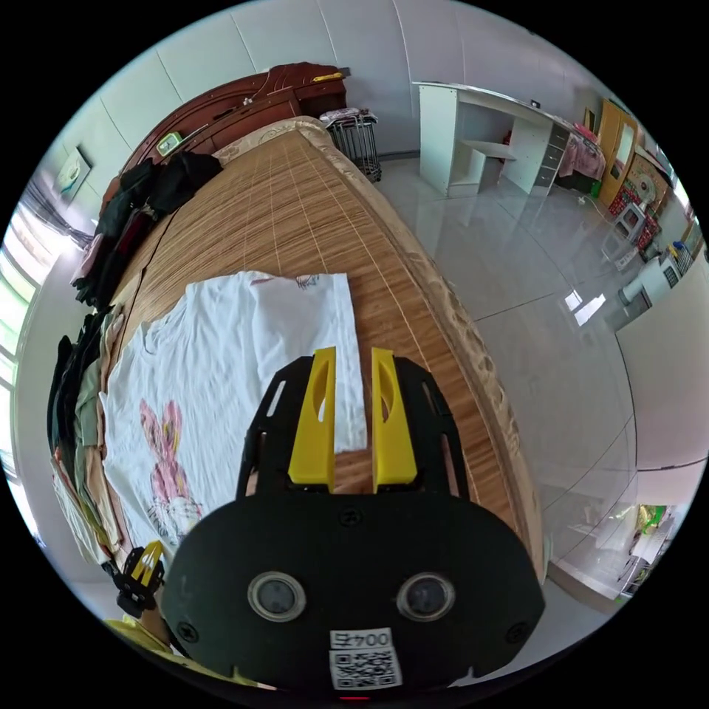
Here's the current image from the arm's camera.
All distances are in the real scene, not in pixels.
Q: Quick check: how far is the spot at pixel (425, 499) from the spot at pixel (395, 462)?
A: I get 0.7 inches.
Q: From this vantage point, how far off is the spot at pixel (278, 484)?
A: Depth: 2.2 inches.
Q: What's the camera's distance to the spot at pixel (395, 462)?
A: I'd estimate 2.5 inches.
Q: Tell me how far into the scene the spot at pixel (419, 509) sits, measured from the camera.
A: 1.8 inches from the camera.
